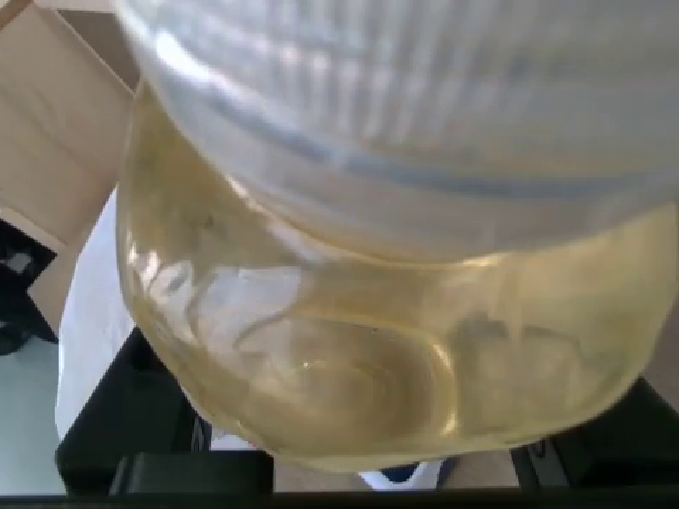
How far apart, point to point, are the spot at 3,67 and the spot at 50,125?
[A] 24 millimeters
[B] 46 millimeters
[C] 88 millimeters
C
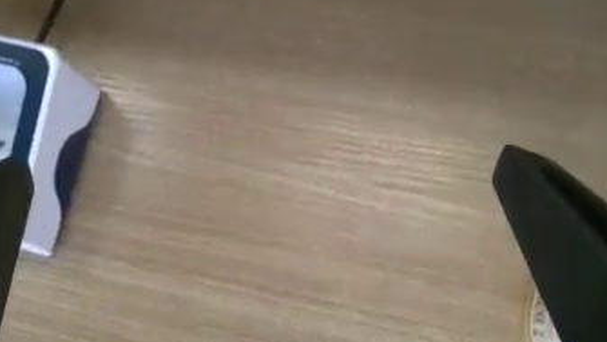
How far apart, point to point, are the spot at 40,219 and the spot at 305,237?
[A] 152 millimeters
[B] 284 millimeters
A
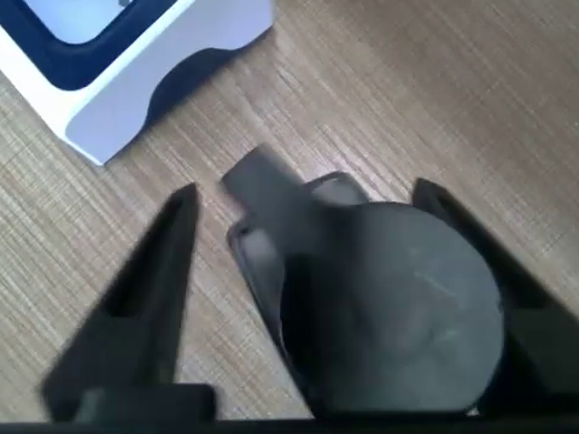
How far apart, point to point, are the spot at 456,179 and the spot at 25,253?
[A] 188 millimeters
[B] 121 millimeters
A
